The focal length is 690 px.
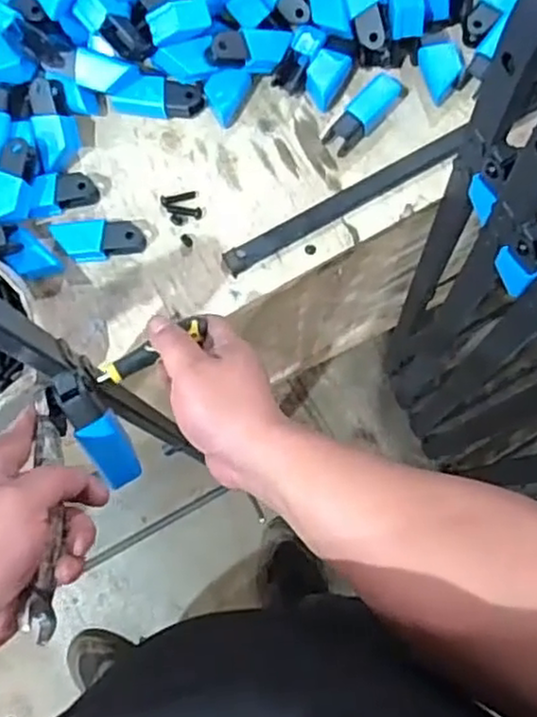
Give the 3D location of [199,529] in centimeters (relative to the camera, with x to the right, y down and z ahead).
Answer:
(-13.2, 32.7, 136.3)

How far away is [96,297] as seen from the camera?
65.9 cm

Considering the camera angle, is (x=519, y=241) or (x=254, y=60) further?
(x=254, y=60)

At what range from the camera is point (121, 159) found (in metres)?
0.680

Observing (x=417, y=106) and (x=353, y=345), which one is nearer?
(x=417, y=106)

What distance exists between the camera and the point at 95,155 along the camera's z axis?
26.88 inches

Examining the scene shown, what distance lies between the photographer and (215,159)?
2.210 feet

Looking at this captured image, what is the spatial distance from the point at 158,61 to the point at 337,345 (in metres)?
0.783

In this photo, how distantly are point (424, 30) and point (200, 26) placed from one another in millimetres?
224

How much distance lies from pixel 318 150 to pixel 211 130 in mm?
110

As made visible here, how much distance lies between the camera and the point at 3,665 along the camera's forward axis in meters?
1.363

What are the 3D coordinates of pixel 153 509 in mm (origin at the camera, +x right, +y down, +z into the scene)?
(-226, 295, 1390)

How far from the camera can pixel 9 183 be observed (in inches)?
24.34

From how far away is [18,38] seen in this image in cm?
62.3

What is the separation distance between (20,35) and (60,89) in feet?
0.188

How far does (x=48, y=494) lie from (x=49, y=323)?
278 mm

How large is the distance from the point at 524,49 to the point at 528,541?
11.46 inches

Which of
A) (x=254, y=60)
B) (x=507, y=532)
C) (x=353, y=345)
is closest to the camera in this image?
(x=507, y=532)

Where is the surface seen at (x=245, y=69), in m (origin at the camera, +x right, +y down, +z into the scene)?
(-0.022, -0.280, 0.650)

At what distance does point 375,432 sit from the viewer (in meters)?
1.398

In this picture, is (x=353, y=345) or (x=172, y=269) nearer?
(x=172, y=269)

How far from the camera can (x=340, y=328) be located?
126.1 centimetres

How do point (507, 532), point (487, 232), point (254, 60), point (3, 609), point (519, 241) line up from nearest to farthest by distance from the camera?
point (507, 532) < point (3, 609) < point (519, 241) < point (487, 232) < point (254, 60)
